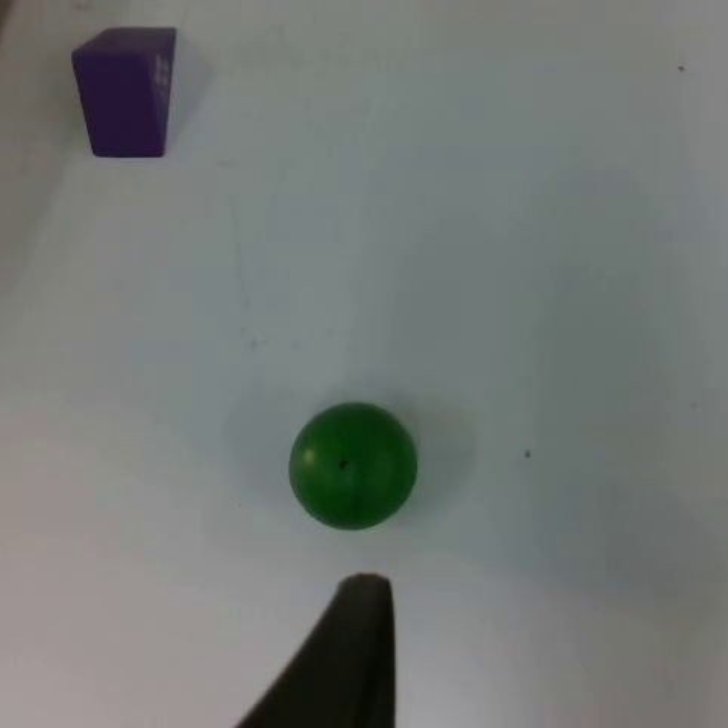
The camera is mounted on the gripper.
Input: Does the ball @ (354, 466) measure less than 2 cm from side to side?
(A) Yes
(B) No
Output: (B)
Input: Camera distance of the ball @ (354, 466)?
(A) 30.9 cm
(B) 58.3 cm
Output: (A)
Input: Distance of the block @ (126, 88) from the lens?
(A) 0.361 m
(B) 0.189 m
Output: (A)
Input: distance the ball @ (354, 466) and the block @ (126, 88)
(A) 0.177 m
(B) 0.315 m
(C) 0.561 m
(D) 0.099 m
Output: (A)
